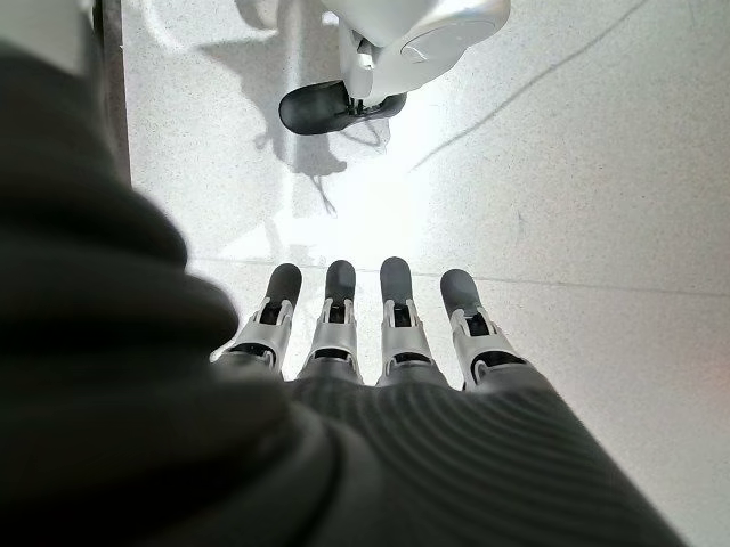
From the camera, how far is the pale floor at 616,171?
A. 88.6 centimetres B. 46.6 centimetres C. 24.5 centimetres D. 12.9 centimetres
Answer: B
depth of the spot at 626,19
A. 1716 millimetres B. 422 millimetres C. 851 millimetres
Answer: B
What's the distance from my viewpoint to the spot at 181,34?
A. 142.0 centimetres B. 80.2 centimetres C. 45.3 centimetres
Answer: C
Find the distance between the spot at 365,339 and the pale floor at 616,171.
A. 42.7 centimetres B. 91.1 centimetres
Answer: A
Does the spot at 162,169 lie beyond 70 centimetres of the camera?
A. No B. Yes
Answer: A
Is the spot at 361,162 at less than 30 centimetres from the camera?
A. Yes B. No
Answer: B
